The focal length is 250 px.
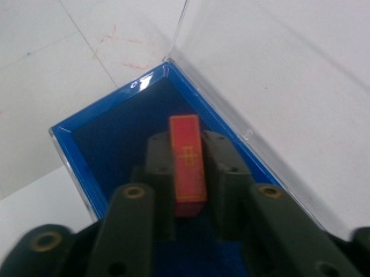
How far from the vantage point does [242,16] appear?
19.5cm

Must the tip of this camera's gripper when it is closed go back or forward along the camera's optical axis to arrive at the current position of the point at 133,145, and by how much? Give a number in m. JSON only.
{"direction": "forward", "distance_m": 0.021}

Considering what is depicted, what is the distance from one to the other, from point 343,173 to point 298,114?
0.134ft

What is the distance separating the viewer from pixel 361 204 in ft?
0.455

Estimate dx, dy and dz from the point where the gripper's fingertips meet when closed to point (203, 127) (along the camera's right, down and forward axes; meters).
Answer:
(0.010, -0.012, 0.027)

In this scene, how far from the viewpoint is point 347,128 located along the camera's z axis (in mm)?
157

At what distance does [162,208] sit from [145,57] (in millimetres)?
132

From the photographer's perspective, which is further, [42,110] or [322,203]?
[42,110]

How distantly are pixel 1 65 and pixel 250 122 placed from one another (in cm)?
18.3

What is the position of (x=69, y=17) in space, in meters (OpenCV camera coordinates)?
(-0.093, -0.098, 0.195)

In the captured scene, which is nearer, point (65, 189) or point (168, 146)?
point (168, 146)

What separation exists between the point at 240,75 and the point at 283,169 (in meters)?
0.067

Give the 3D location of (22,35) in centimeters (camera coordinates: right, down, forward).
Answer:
(-12.9, -8.3, 18.8)

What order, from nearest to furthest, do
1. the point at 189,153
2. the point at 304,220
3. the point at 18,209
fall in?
1. the point at 304,220
2. the point at 189,153
3. the point at 18,209

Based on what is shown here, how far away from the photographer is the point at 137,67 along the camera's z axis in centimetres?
17.5

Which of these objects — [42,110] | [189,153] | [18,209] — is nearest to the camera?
[189,153]

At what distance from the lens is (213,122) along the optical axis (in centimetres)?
13.8

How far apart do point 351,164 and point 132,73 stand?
0.145 metres

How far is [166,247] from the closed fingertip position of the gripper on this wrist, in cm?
4.4

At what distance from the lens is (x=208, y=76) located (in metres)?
0.172

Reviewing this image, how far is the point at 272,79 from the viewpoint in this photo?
0.561 ft

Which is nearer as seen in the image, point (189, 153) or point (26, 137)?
point (189, 153)

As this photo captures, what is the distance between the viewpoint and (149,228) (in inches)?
2.24

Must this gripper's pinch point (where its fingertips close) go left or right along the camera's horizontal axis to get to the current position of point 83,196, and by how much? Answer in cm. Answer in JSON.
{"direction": "left", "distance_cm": 5.5}

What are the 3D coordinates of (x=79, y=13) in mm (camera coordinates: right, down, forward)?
(-87, -103, 198)

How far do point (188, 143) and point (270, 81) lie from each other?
0.335 ft

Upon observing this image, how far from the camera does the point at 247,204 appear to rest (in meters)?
0.070
